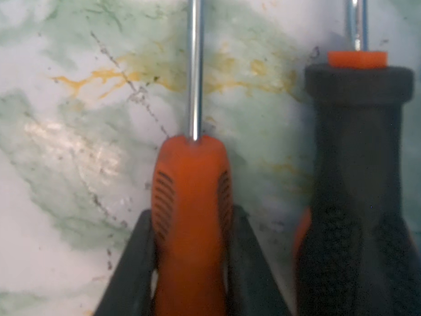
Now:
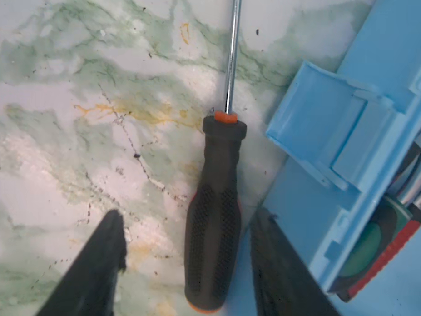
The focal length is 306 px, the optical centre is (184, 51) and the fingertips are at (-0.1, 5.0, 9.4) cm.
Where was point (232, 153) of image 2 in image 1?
[389, 133]
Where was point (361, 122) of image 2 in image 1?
out of view
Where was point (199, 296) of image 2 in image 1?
out of view
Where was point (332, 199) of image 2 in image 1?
out of view
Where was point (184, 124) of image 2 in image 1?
[263, 87]
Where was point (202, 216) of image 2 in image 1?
[344, 279]
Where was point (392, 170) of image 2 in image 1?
out of view
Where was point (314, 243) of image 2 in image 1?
out of view
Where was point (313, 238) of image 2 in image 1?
out of view
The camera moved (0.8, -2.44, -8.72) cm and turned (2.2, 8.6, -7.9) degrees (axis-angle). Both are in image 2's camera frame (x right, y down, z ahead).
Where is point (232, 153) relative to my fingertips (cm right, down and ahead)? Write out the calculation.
Match in image 1: (389, 133)
Lens distortion: small
Corrected for the turn = (389, 133) rotated by (-2.2, -8.6, 7.9) degrees = (318, 161)
Shift in x = 318 - 232 = 86 px
Pixels from centre = 318 - 184 = 134 px
Depth = (focal length * move right - pixels from centre * move ahead) / shift = (306 * 0.8 - 134 * (-8.72)) / 86 = (244.8 - (-1168.48)) / 86 = 1413.28 / 86 = 16.4 cm
Right of the camera ~ 2.5 cm
Down from the camera ~ 5.2 cm
From the fingertips = (right, down, depth) - fingertips = (2.5, 5.2, 16.4) - (-0.1, 5.0, 9.4) = (2.6, 0.2, 7.0) cm
Between the fingers? no
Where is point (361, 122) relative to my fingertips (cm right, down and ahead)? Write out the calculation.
Match in image 1: out of view, so can't triangulate
Estimated depth ~ 12.9 cm
Right of the camera ~ 7.4 cm
Down from the camera ~ 2.8 cm
From the fingertips = (right, down, depth) - fingertips = (7.4, 2.8, 12.9) - (-0.1, 5.0, 9.4) = (7.5, -2.2, 3.5) cm
Between the fingers? no
